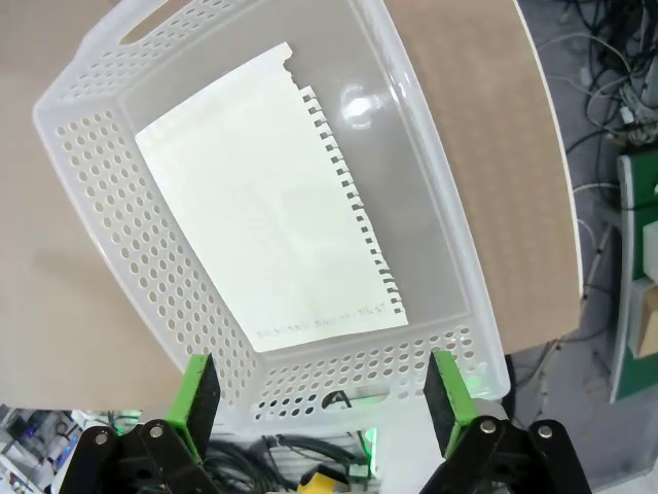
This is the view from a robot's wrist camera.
In the comparison between the point at (319, 328) and the white perforated basket at (87, 206), the closer to the camera is the white perforated basket at (87, 206).
The camera sees the point at (35, 280) at a depth of 35.8 centimeters.
The point at (596, 24) lies at roughly 76.1 centimeters from the camera.
The estimated depth of the point at (382, 77) from the camera is 20.5 centimeters.
Subtracting the depth of the point at (422, 55) from that of the point at (15, 153) gives 8.3 centimeters.
The range from the camera to the point at (392, 176) is 23.3 centimeters.
Taking depth into account, the point at (422, 55) and the white perforated basket at (87, 206) are 22.6 centimeters apart.
